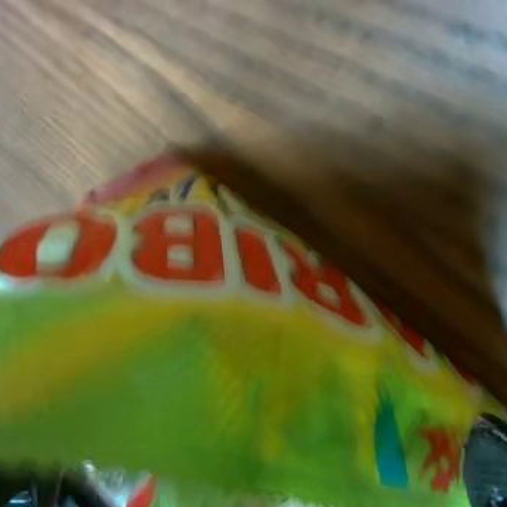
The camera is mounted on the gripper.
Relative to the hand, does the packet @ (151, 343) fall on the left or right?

left

